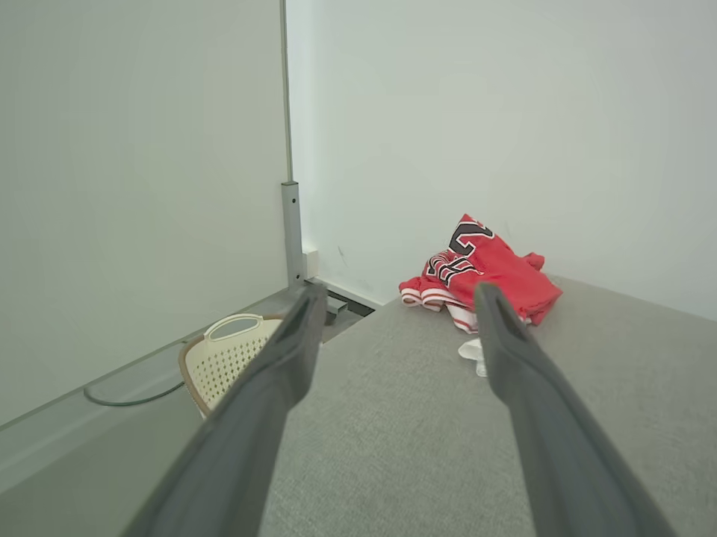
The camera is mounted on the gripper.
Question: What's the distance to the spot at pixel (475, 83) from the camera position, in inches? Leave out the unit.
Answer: 27.7

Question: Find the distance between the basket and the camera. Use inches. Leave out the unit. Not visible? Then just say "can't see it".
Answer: 30.2

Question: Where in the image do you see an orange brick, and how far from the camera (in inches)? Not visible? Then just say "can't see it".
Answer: can't see it

